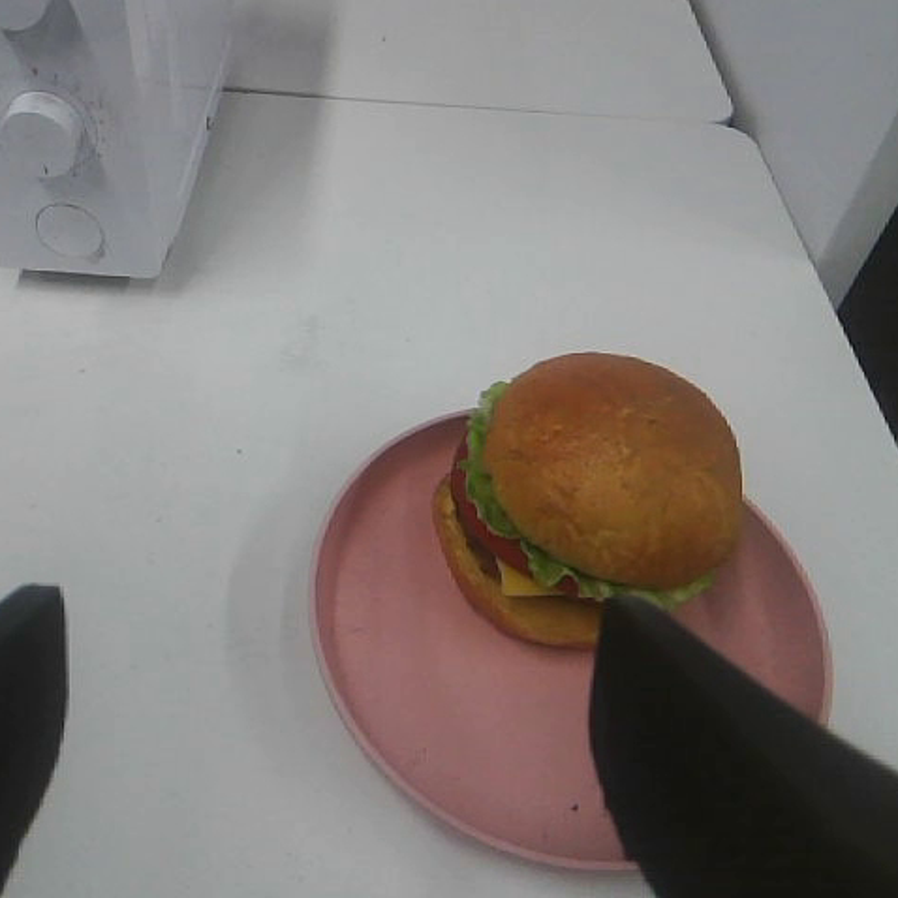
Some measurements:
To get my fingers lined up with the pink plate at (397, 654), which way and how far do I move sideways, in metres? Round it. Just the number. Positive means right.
0.03
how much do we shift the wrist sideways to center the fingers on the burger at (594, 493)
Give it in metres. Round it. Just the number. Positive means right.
0.10
